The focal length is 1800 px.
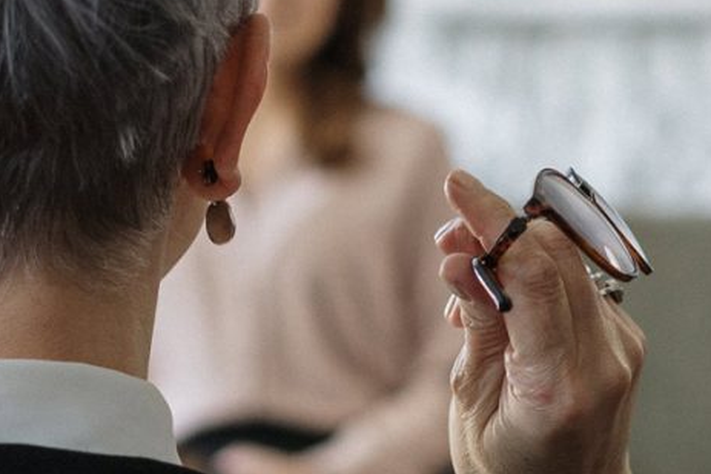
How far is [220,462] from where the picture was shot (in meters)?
2.27

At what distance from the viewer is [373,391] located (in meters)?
2.42

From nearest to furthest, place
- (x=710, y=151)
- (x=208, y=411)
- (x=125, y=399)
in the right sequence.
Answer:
(x=125, y=399), (x=208, y=411), (x=710, y=151)

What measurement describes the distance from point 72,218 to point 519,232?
18 cm

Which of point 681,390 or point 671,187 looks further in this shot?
point 671,187

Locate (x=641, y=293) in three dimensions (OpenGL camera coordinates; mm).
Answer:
(394, -79, -2459)

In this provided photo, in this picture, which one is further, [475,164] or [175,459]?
[475,164]

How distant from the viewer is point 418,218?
7.95ft

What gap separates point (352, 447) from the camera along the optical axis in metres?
2.28

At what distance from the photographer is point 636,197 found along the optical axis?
10.8 ft

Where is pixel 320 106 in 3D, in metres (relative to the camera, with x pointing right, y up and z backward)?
(-0.05, 0.18, -2.47)

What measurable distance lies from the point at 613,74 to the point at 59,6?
8.85 feet

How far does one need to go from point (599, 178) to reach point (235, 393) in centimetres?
118

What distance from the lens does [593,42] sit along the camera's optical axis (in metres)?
3.33

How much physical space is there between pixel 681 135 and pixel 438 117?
47 cm

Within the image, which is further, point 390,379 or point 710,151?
point 710,151

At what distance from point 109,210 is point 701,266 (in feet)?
5.99

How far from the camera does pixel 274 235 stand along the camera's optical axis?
2.43 metres

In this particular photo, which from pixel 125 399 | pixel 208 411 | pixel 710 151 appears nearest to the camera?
pixel 125 399

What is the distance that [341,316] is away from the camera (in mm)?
2410

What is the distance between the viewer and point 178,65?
2.46ft

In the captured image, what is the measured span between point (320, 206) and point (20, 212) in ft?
5.57

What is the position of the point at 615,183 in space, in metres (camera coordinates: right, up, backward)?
(0.48, 0.10, -3.33)
